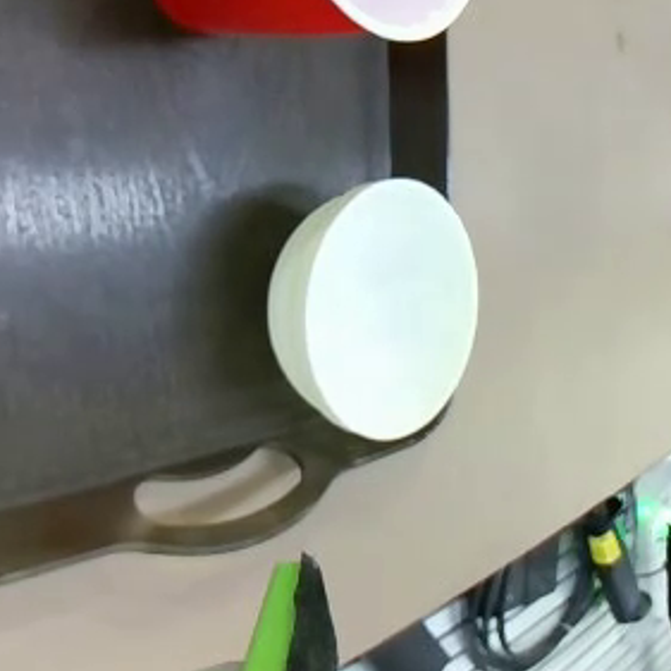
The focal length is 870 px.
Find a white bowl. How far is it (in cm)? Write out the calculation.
Pixel: (376, 309)
Edge pixels: (372, 182), (372, 440)
Span in the image = 440 - 182 = 258 px
Real span ≈ 11.2 cm
Distance from the camera = focal length · real span / span in the image = 870 · 11.2 / 258 = 37.8 cm
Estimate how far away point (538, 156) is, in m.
0.588
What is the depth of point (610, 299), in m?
0.668
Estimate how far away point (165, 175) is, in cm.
36.1
